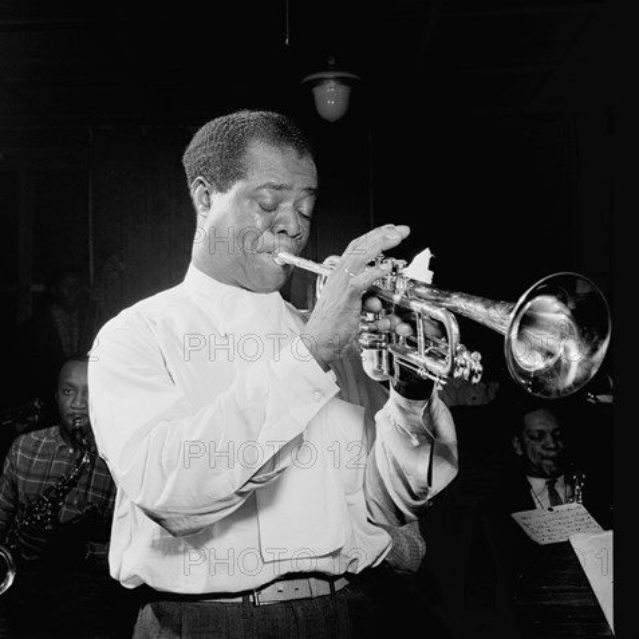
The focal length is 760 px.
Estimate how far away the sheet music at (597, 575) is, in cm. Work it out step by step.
Opposite edges: (610, 530), (612, 635)
Real span ≈ 34.4 cm
Span in pixels = √((612 − 610)² + (635 − 530)²) = 105 px
Distance from the camera = focal length × real span / span in pixels = 760 × 34.4 / 105 = 249.0 cm
